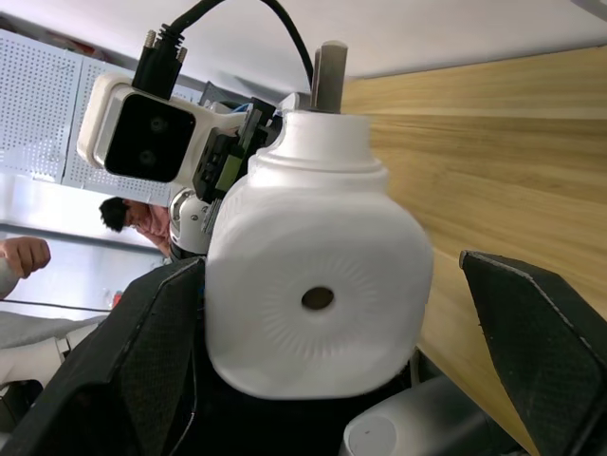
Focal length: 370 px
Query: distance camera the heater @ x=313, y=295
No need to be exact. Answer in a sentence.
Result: The heater @ x=313, y=295 is at a depth of 9 cm.
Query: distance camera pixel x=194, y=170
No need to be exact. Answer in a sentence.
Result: Pixel x=194, y=170 is at a depth of 21 cm.
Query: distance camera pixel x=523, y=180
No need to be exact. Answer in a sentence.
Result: Pixel x=523, y=180 is at a depth of 31 cm.
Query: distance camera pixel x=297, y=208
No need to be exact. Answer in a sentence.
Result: Pixel x=297, y=208 is at a depth of 8 cm.
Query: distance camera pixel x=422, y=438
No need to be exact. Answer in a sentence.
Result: Pixel x=422, y=438 is at a depth of 41 cm.
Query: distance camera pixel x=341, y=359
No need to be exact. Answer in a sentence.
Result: Pixel x=341, y=359 is at a depth of 10 cm.
